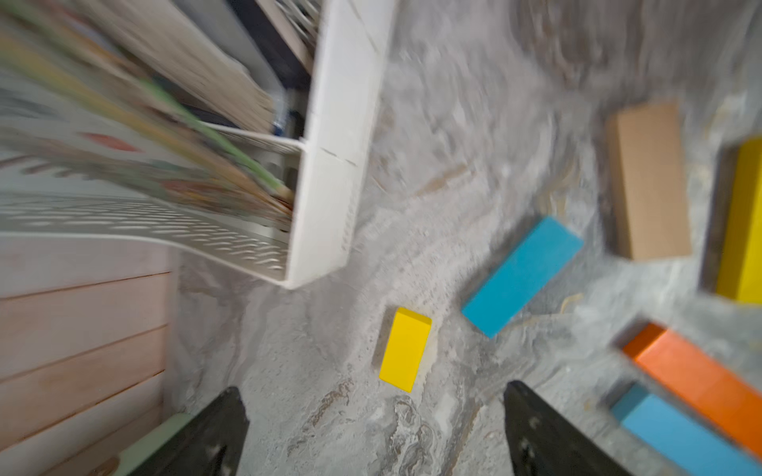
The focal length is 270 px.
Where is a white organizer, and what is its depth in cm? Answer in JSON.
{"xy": [313, 256], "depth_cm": 18.1}
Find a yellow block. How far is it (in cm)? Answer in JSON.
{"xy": [411, 326], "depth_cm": 21.9}
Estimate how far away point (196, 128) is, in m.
0.124
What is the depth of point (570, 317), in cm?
19.9
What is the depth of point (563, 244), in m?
0.182
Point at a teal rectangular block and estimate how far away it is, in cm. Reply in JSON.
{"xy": [549, 246], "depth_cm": 18.5}
